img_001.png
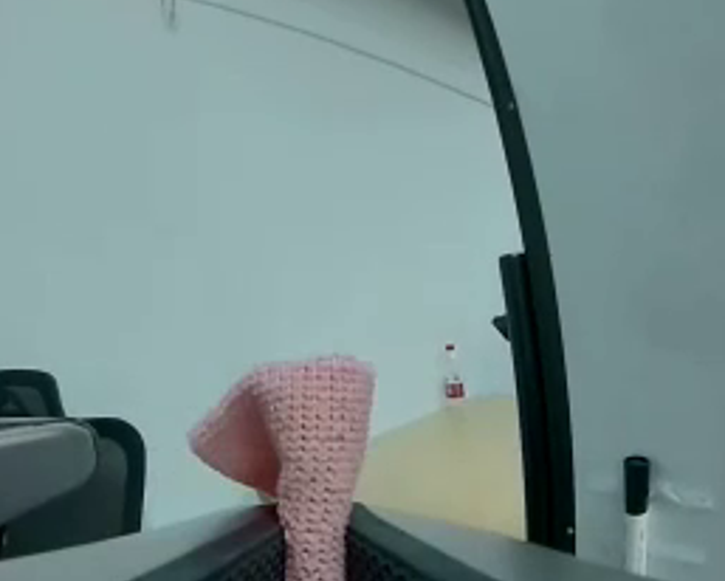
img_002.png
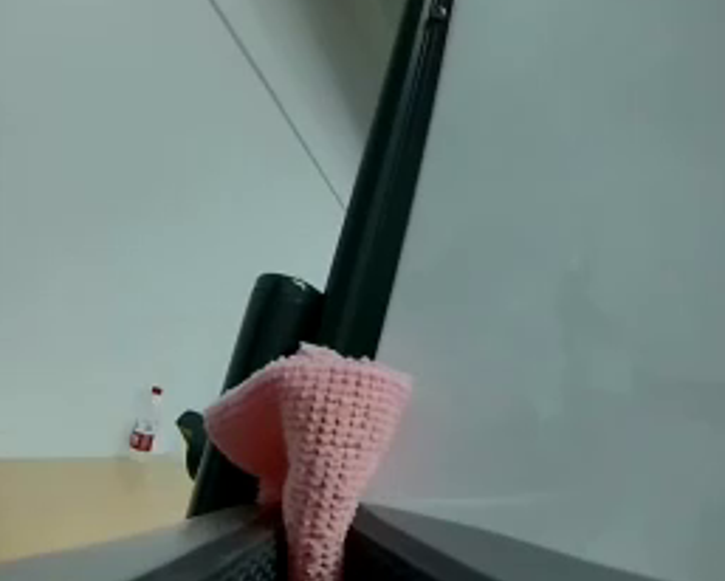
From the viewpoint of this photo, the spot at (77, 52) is seventy-eight centimetres away.
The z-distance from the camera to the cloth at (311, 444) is eight centimetres.
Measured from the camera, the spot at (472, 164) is thirteen centimetres away.
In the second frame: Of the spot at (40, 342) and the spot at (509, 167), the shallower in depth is the spot at (509, 167).
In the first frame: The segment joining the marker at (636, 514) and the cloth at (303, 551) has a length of twenty-nine centimetres.
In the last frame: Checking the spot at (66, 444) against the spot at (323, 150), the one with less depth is the spot at (66, 444).
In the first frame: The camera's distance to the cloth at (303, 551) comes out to seven centimetres.
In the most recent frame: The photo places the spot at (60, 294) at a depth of eighty-four centimetres.
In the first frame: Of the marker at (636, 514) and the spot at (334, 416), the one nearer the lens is the spot at (334, 416).
